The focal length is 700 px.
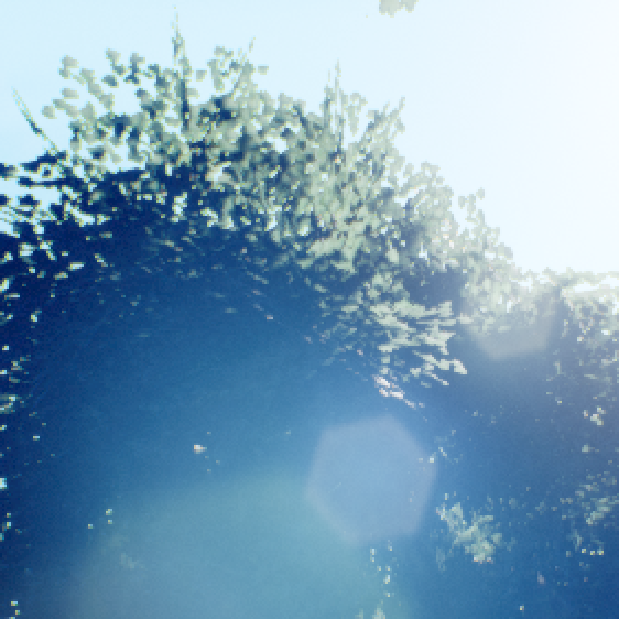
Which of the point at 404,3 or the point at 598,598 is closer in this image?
the point at 404,3

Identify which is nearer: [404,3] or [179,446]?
[404,3]

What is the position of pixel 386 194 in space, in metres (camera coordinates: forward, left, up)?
(16.66, -1.91, 2.58)

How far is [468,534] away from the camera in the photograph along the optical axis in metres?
23.5

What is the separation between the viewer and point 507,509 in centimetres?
1627

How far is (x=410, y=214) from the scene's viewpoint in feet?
54.8

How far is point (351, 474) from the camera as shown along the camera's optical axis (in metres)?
18.5

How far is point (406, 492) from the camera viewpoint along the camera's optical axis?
60.0 feet

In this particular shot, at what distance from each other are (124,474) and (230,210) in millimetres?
6204

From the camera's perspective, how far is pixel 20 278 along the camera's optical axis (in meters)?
14.8

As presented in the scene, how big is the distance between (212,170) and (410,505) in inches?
389

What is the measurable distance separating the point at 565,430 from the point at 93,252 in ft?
37.2

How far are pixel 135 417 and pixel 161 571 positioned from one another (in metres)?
4.23

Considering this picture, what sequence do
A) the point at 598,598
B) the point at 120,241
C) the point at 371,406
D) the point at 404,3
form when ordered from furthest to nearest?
the point at 598,598 > the point at 371,406 > the point at 120,241 > the point at 404,3

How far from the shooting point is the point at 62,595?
20.1 metres

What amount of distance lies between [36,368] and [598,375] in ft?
48.5

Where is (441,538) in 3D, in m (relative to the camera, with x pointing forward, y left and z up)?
(23.10, -4.57, -7.90)

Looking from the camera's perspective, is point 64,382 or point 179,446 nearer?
point 179,446

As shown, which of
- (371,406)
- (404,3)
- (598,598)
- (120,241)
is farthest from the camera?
(598,598)

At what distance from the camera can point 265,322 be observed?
1267 cm

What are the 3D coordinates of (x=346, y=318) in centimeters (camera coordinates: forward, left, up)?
(1268, -75, -21)

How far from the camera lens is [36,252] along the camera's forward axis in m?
15.2

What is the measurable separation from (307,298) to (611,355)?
34.3ft
